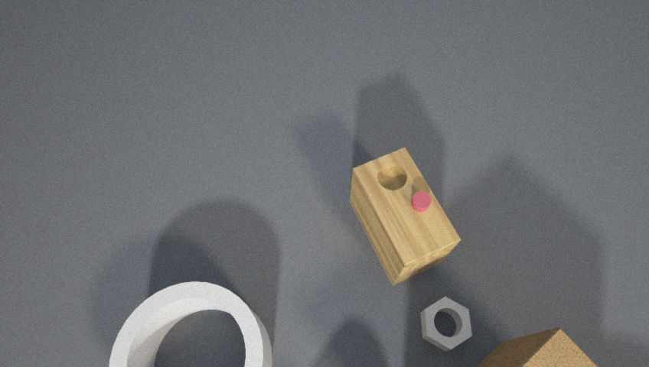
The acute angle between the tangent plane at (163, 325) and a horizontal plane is 90 deg.
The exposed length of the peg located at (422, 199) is 0.8 cm.
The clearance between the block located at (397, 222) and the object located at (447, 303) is 2.5 cm.
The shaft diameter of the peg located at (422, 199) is 1.3 cm.
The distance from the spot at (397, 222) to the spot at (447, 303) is 7.8 cm.
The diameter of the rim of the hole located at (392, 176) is 2.1 cm.
